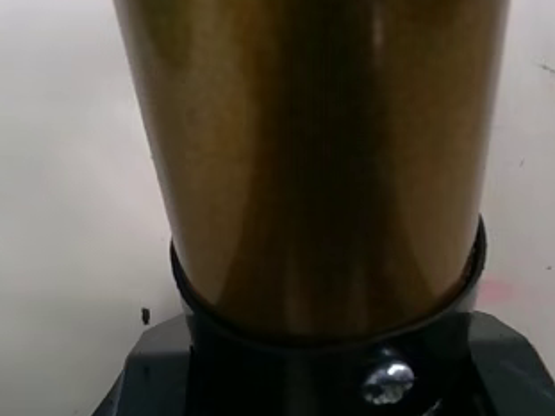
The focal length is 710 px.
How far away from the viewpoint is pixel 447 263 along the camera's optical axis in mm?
62

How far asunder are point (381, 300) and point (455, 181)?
0.012 metres

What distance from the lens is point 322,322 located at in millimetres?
61

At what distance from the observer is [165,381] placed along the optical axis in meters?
0.069

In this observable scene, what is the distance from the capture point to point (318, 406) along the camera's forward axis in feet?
0.217

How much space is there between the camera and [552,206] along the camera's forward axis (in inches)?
4.99

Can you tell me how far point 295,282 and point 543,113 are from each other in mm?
102

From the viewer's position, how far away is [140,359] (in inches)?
2.86

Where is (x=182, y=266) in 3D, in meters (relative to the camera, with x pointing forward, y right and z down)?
(0.067, -0.009, 0.006)

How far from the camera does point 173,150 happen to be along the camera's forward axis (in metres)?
0.057

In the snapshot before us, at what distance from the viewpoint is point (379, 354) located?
63mm

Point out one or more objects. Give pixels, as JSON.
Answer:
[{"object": "bronze cylinder", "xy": [304, 59]}]

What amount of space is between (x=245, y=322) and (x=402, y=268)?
1.5 centimetres

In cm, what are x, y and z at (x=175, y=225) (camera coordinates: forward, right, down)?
(6.4, -0.9, 0.2)
